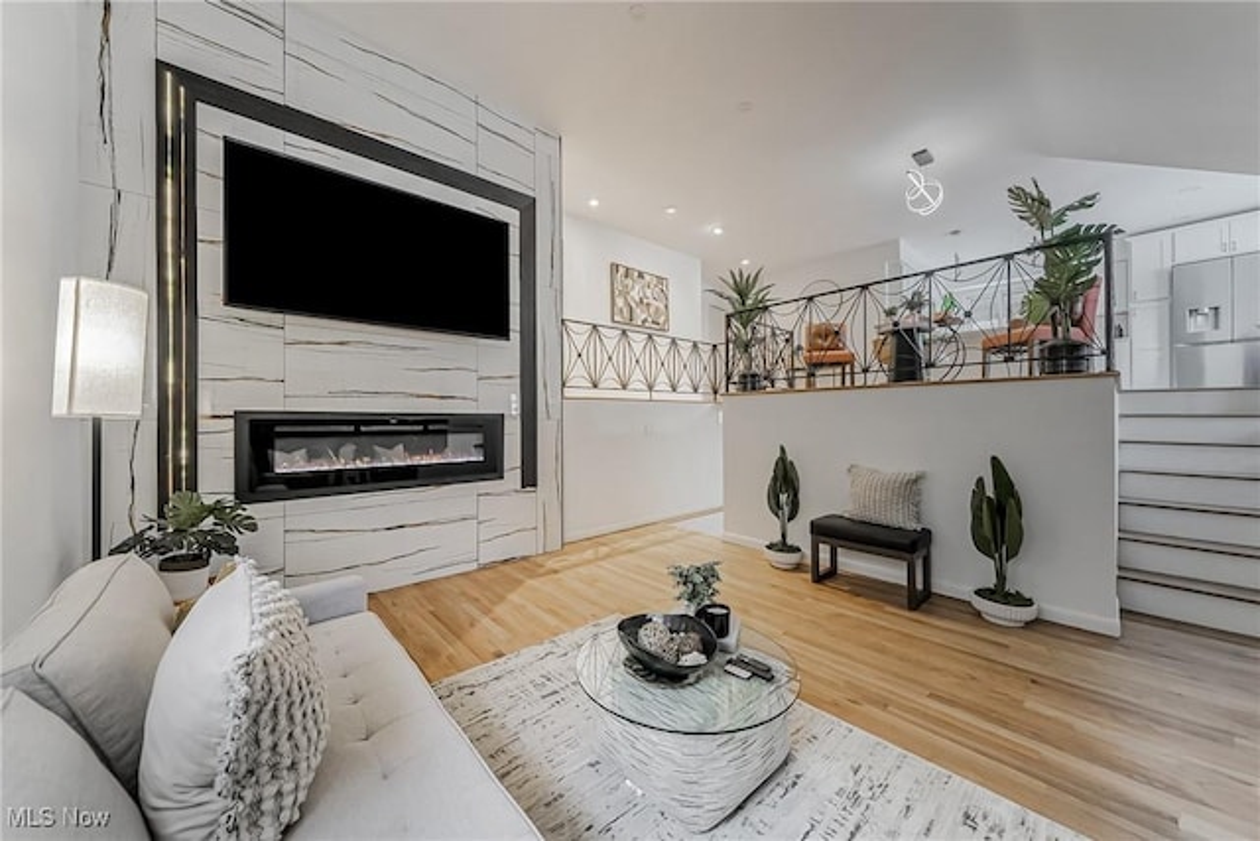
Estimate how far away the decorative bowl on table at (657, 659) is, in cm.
166.7
